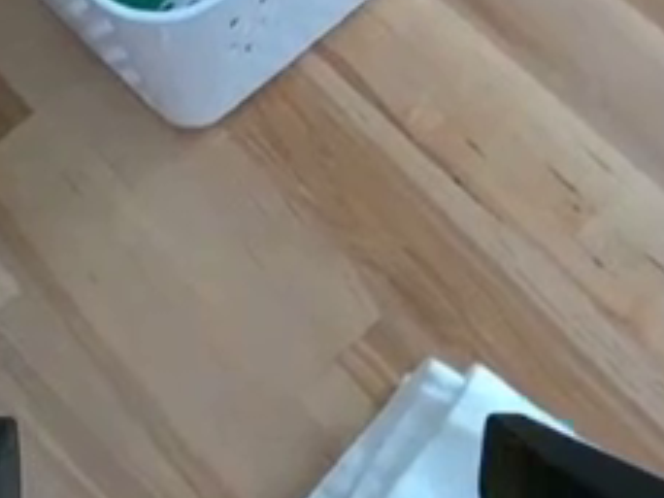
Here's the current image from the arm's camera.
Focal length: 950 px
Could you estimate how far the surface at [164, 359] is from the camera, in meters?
0.302 m
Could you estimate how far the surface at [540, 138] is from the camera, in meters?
0.333 m
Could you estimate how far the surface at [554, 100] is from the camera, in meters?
0.338 m
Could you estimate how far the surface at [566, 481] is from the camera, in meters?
0.090 m
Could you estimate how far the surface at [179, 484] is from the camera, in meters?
0.289 m
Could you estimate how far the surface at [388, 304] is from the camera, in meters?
0.312 m
